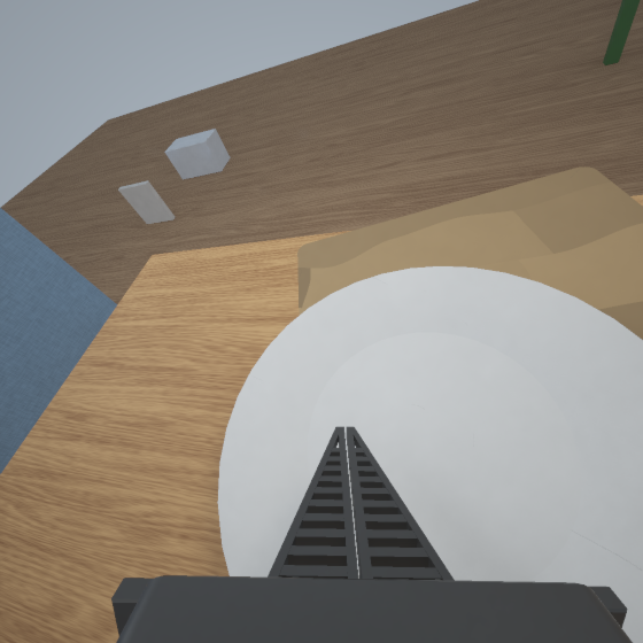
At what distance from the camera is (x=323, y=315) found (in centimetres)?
24.9

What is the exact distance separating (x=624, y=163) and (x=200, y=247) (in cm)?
199.4

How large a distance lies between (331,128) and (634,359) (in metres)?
2.568

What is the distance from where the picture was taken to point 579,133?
1.482 m

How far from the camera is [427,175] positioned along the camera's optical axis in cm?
162.6

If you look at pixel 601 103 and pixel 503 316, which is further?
pixel 601 103

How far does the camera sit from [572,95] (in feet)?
5.522

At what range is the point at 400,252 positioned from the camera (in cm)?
28.6

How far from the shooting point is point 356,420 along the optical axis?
7.92 inches

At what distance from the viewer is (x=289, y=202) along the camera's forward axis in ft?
6.067

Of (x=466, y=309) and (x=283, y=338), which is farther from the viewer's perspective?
(x=283, y=338)

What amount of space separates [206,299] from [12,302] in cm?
29.9

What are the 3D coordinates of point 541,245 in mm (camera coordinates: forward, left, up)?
(247, -169, 59)

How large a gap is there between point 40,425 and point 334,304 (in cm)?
28.1

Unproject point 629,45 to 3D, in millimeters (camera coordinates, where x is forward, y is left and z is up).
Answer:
(1824, -1750, 1568)

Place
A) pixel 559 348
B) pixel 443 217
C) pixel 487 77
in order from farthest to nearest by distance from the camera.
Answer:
pixel 487 77
pixel 443 217
pixel 559 348

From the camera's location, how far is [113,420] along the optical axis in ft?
0.865
